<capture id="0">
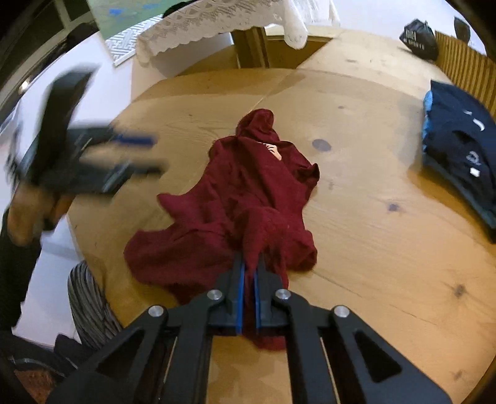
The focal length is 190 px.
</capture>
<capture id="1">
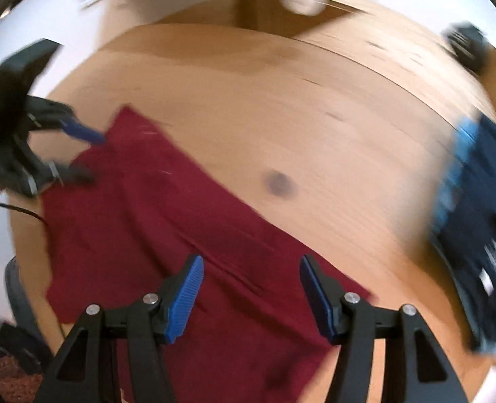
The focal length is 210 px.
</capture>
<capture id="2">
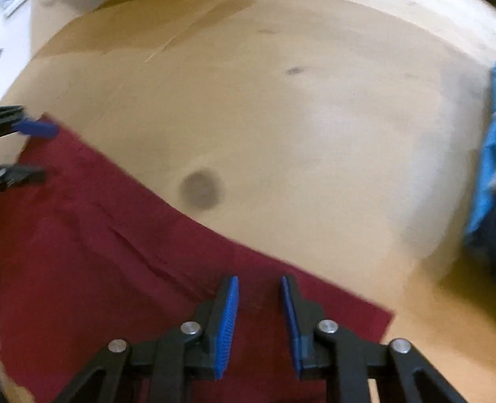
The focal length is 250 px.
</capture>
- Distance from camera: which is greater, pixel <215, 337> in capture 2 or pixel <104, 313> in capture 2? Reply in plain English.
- Of the pair pixel <215, 337> in capture 2 and pixel <104, 313> in capture 2, the one farther out is pixel <104, 313> in capture 2.
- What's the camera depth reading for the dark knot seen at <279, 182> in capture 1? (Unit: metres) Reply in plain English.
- The depth at the dark knot seen at <279, 182> in capture 1 is 0.21 meters.
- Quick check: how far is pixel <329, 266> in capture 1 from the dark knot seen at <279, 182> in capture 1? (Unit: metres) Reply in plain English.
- From pixel <329, 266> in capture 1 to the dark knot seen at <279, 182> in capture 1 it is 0.10 meters.
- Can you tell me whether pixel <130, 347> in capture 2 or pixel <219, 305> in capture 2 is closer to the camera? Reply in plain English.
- Between pixel <130, 347> in capture 2 and pixel <219, 305> in capture 2, the lens is nearest to pixel <130, 347> in capture 2.
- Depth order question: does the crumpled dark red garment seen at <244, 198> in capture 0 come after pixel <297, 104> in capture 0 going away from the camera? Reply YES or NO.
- NO.
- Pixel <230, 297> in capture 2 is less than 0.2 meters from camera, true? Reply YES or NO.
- YES.
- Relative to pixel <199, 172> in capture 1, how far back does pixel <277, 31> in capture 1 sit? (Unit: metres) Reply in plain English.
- Subtracting the depth of pixel <199, 172> in capture 1 from that of pixel <277, 31> in capture 1 gives 0.14 meters.
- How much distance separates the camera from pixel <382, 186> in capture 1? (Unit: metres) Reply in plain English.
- Pixel <382, 186> in capture 1 is at a depth of 0.20 meters.
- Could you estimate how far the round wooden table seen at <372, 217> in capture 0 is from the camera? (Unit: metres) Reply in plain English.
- From where the picture was taken, the round wooden table seen at <372, 217> in capture 0 is about 0.19 meters away.
